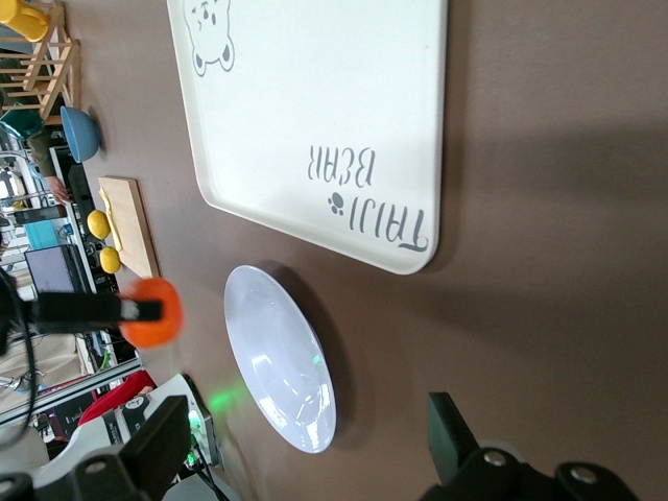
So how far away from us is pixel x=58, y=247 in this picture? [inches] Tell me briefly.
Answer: About 92.8 inches from the camera.
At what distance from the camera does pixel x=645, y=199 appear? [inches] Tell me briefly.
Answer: The depth is 6.9 inches.
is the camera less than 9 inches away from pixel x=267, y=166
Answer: No.
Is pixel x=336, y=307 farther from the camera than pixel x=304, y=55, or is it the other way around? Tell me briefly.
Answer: The farther one is pixel x=336, y=307.
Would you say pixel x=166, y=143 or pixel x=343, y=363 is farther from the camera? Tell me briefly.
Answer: Pixel x=166, y=143 is deeper.
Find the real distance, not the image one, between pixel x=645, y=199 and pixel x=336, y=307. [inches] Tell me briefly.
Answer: Around 10.3 inches, point to point.
